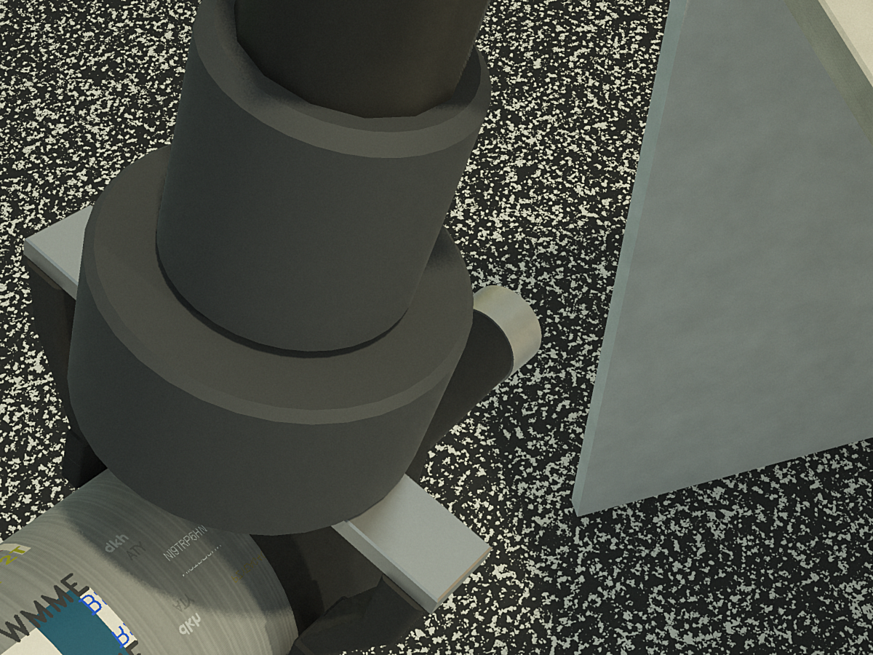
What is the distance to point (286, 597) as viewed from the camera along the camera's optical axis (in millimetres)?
336

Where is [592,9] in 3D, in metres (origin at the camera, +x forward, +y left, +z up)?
(1.858, -0.220, 0.448)

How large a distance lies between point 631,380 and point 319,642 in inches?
35.77

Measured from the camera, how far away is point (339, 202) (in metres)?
0.224

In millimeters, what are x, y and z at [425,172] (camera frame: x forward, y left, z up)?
(226, 2, 26)

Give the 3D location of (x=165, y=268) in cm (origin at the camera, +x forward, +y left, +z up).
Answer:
(25.6, 5.3, 1.1)

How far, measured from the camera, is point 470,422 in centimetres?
150.0

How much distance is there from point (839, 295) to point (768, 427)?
0.796ft

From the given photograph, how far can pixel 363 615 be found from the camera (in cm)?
30.3

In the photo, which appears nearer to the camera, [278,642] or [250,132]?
[250,132]

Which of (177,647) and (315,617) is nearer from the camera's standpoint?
(177,647)

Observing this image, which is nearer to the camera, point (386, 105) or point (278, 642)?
point (386, 105)

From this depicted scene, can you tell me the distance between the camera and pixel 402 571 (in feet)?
0.923

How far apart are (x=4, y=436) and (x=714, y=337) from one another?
81.0 centimetres

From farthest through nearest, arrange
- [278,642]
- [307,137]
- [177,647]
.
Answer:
1. [278,642]
2. [177,647]
3. [307,137]

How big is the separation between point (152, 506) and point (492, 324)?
0.149 meters

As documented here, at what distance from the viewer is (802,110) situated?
93.2 centimetres

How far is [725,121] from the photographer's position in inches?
36.15

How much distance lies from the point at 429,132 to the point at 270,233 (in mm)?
34

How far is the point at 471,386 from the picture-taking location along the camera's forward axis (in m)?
0.424

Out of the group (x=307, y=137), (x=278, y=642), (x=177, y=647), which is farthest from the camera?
(x=278, y=642)

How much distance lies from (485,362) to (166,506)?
0.579 feet

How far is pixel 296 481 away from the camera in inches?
10.29
